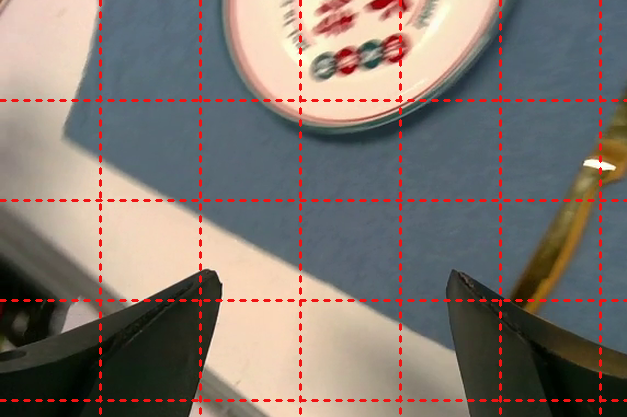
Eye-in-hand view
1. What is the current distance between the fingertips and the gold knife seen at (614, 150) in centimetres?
16.9 centimeters
